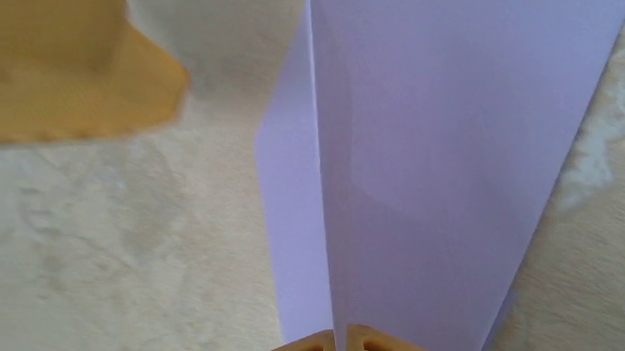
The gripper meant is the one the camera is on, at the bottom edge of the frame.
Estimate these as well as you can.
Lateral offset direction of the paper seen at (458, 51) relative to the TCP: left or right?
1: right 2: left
1: right

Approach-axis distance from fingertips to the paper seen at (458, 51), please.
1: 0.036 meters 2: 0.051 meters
2: 0.051 meters

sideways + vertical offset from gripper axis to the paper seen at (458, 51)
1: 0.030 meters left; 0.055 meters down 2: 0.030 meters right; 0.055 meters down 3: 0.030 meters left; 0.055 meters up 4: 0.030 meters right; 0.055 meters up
4: 0.030 meters right; 0.055 meters up

